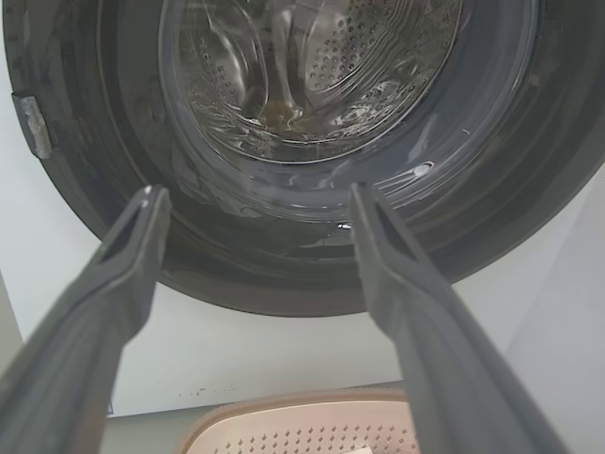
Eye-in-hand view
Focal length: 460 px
(1) Need to know if the spot at (136, 408) is further from the camera than the spot at (596, 154). Write 1 for yes and 0 for no.
Solution: 1
(2) I need the depth offset of the spot at (297, 443) relative to the spot at (577, 137), please. I need it in meters. Tell me briefly.
Solution: By about 0.125 m.
(3) Find the basket and give the pixel.
Solution: (289, 446)
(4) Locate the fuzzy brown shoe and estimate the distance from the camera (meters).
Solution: This photo doesn't show any fuzzy brown shoe.
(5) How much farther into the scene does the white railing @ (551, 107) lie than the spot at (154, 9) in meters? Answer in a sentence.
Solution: I can't find the white railing in this picture.
